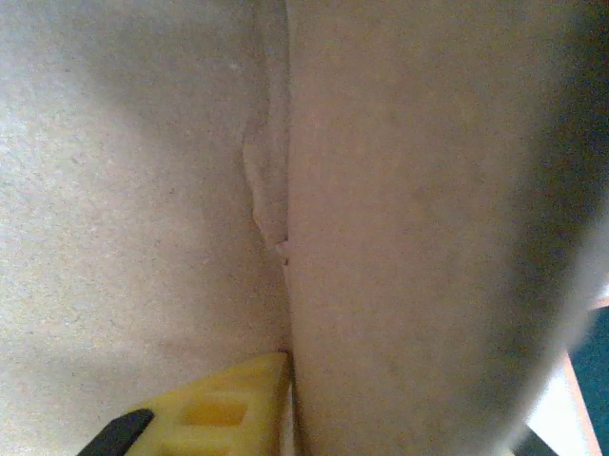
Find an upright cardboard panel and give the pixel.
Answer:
[409, 247]

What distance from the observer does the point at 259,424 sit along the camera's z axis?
6.6cm

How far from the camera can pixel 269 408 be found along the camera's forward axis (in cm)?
7.1

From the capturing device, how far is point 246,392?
0.232 feet

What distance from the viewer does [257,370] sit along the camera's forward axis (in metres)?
0.081

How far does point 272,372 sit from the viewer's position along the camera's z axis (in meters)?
0.084
